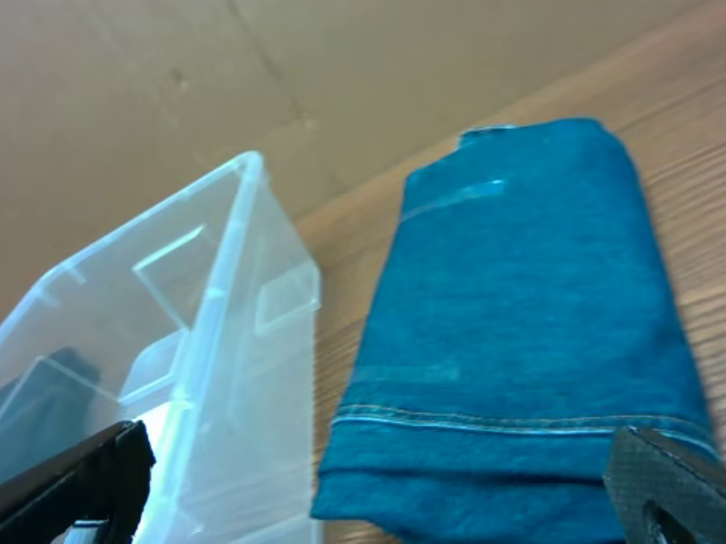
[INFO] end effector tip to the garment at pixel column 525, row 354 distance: 172 millimeters
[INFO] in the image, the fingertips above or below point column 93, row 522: above
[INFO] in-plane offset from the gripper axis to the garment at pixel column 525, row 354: right: 74 millimeters, then down: 71 millimeters
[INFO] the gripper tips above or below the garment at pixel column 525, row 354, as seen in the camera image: below
